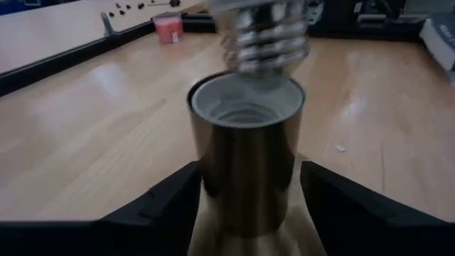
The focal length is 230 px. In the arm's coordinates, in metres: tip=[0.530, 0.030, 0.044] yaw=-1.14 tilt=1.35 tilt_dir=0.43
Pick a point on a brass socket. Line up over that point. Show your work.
Brass socket: pixel (245, 164)
Going straight down, the gripper lands at: (249, 212)
Offset right in the image ~ -0.004 m
Offset up in the image ~ -0.022 m, ignoring height (the point only appears above the landing spot because of the viewpoint)
Image right, in the arm's axes = (cos(yaw), sin(yaw)) = (cos(-1.14), sin(-1.14)) = (0.418, -0.909)
Image up, in the arm's axes = (-sin(yaw), cos(yaw)) = (0.909, 0.418)
Move = offset right * image right + offset up * image up = -0.004 * (0.418, -0.909) + (-0.022) * (0.909, 0.418) = (-0.022, -0.006) m
Goal = tip + move = (0.530, 0.030) + (-0.022, -0.006) = (0.508, 0.024) m
Length of the move = sqrt((-0.022)**2 + (-0.006)**2) = 0.023 m
Already lined up (within 0.02 m)? 0.023 >= 0.02, so no
